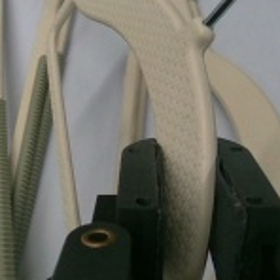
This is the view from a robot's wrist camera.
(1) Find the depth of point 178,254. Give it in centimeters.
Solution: About 9.0 cm.
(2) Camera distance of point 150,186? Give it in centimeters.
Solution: About 8.3 cm.
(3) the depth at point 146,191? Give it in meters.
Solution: About 0.081 m.
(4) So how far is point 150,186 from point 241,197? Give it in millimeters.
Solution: About 18 mm.
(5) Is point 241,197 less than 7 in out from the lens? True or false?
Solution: True.
